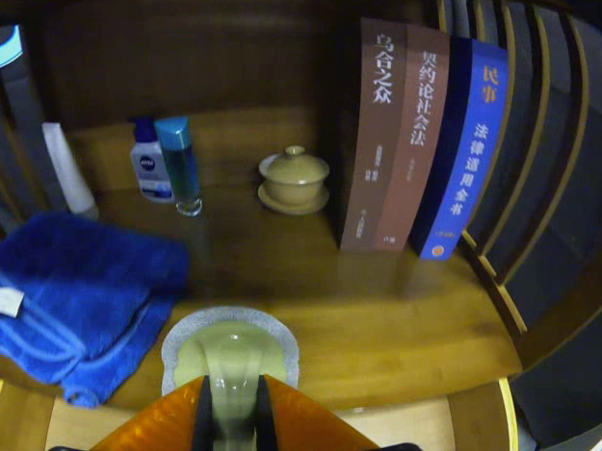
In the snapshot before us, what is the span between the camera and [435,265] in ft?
1.059

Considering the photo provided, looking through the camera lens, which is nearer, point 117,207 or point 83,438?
point 83,438

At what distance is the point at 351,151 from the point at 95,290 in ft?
0.841

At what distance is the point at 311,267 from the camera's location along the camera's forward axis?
313mm

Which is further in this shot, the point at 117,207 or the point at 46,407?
the point at 117,207

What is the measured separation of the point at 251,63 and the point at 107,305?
0.343 metres

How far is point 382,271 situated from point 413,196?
0.091m

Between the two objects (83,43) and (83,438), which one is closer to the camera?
(83,438)

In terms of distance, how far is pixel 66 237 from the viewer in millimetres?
231

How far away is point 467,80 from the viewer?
0.206 m

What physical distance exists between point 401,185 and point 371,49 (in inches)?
5.58

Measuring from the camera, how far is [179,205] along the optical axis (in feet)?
1.221

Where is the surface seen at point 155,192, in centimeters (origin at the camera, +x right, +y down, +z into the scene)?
(-19.2, -5.4, 39.0)

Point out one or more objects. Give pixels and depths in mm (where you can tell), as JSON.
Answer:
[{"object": "pale green ceramic cup", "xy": [233, 357]}, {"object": "tall brown book", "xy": [379, 136], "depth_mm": 253}, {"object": "blue book", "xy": [472, 155], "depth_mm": 248}]

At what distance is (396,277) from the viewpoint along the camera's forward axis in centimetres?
30.7

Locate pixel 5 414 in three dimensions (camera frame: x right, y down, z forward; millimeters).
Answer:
(-277, 211, 143)

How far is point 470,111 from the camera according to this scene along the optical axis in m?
0.221

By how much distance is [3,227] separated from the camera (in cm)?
22.3
